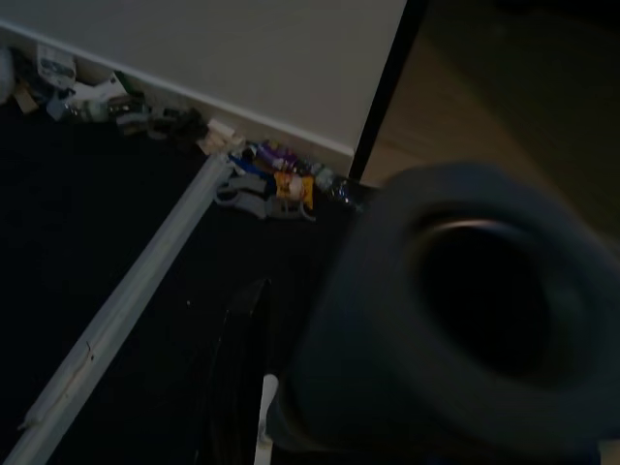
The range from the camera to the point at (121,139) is 63.7 cm.
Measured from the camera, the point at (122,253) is 55.0 cm away.
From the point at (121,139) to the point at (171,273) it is 25.3 cm.
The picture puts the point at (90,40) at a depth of 60.8 cm.
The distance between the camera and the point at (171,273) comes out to 54.6 cm.
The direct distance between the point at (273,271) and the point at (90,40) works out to 45.8 cm.
